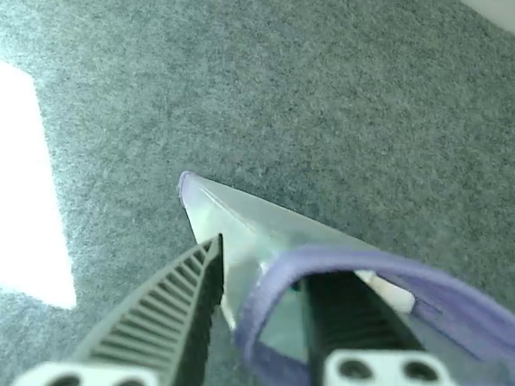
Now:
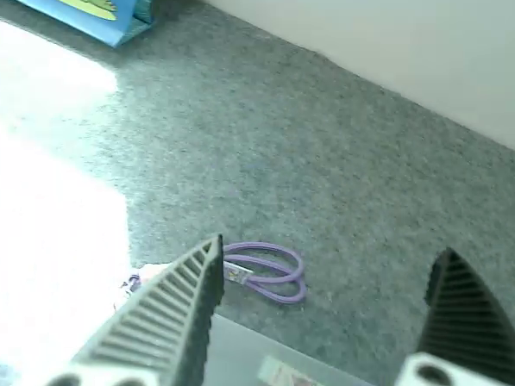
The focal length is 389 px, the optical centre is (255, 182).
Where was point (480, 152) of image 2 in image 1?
[435, 9]
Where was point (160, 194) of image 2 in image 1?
[74, 72]
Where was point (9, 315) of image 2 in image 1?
out of view
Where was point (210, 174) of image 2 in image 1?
[130, 45]
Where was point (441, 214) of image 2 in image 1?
[382, 83]
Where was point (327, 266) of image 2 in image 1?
[260, 144]
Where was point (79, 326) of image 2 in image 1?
[4, 217]
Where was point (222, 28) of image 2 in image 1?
out of view
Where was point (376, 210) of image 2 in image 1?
[315, 82]
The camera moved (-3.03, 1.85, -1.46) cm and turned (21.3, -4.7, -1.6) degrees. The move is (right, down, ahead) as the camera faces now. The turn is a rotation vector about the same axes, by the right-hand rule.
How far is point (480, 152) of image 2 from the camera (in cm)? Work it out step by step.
Match in image 1: (435, 9)
Lens distortion: small
Without the rotation = (435, 9) rotated by (-21.3, 4.7, 1.6) degrees = (461, 165)
Parallax in x = 461 − 480 = -19 px
Pixels from centre = 461 − 255 = 206 px
Depth = (focal length × move right − pixels from centre × move ahead) / parallax = (389 × (-3.03) − 206 × (-1.46)) / (-19) = (-1178.67 − (-300.76)) / (-19) = -877.91 / (-19) = 46.2 cm
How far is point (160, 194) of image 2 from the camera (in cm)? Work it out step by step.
Match in image 1: (74, 72)
Lens distortion: small
Without the rotation = (74, 72) rotated by (-21.3, 4.7, 1.6) degrees = (118, 216)
Parallax in x = 118 − 160 = -42 px
Pixels from centre = 118 − 255 = -137 px
Depth = (focal length × move right − pixels from centre × move ahead) / parallax = (389 × (-3.03) − (-137) × (-1.46)) / (-42) = (-1178.67 − 200.02) / (-42) = -1378.69 / (-42) = 32.8 cm
